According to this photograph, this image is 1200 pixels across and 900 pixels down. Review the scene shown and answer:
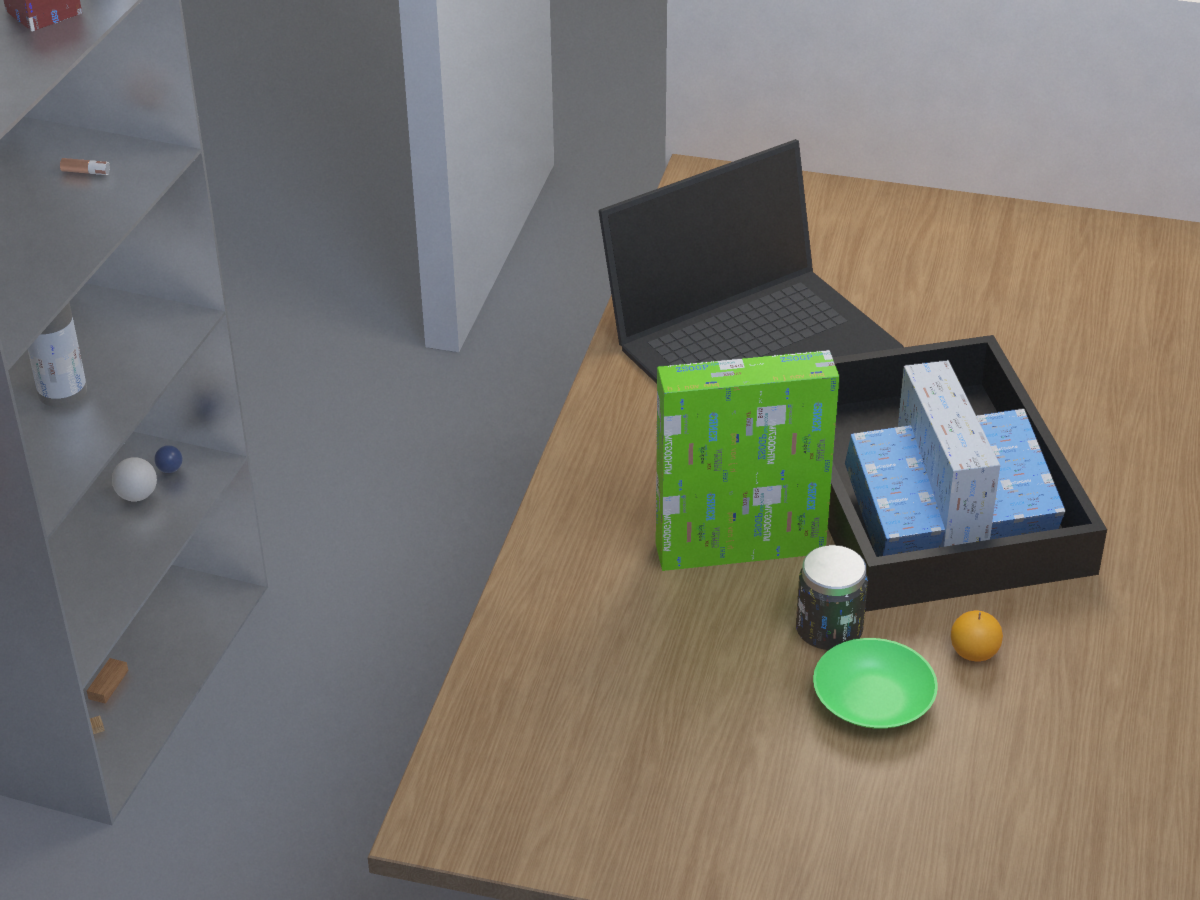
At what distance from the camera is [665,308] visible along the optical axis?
9.944ft

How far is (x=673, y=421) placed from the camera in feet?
8.294

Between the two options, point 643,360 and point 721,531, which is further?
point 643,360

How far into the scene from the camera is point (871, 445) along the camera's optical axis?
2.711 meters

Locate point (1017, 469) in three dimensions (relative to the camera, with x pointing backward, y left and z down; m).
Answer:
(-2.698, -0.519, 0.024)

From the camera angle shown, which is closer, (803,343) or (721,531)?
(721,531)

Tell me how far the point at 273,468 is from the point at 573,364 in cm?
59.8

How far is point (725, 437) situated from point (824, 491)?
0.526 feet

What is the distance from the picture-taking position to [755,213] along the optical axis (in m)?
3.057

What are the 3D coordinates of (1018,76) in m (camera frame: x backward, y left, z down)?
(-3.177, -0.612, -0.547)

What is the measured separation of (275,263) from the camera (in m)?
4.281

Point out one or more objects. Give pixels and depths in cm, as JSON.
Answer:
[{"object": "laptop", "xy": [726, 270], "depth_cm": 306.4}]

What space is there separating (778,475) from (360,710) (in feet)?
3.357

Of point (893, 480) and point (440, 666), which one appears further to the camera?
point (440, 666)

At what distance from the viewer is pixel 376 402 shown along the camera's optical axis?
12.932 ft

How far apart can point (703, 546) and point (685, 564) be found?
3.5cm

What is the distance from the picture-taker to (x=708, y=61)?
3292mm

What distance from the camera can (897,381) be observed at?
2.918 metres
